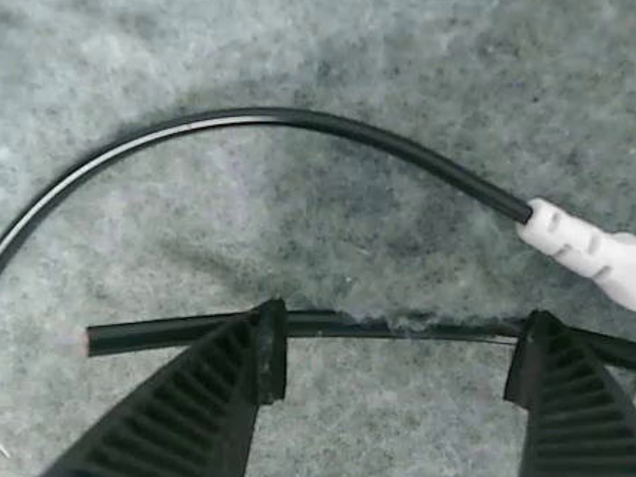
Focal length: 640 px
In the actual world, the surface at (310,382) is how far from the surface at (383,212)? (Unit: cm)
roughly 4.0 cm
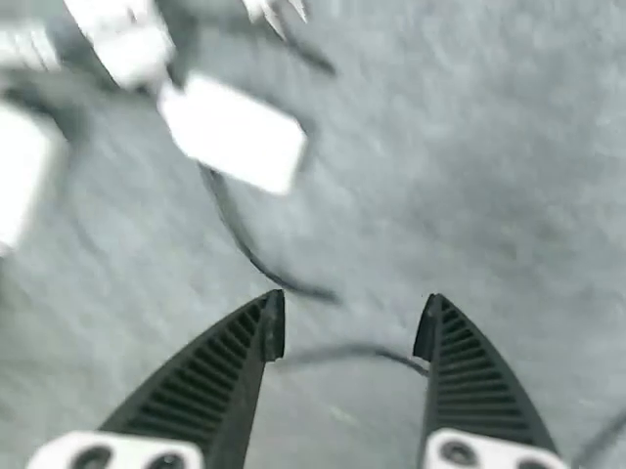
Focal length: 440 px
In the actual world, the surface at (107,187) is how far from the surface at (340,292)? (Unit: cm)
roughly 12.2 cm
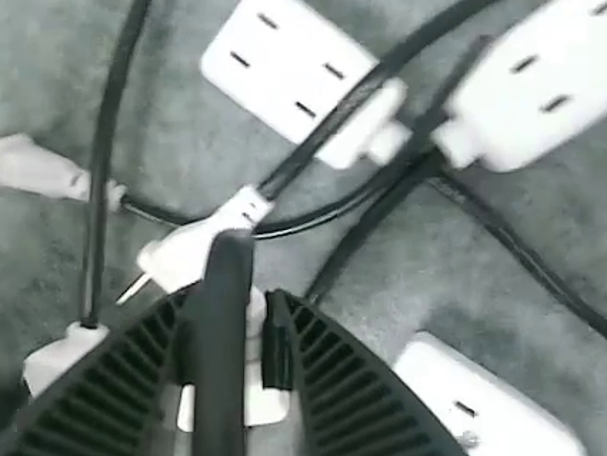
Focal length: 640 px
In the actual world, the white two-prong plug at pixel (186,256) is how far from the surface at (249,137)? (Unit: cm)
roughly 4.0 cm
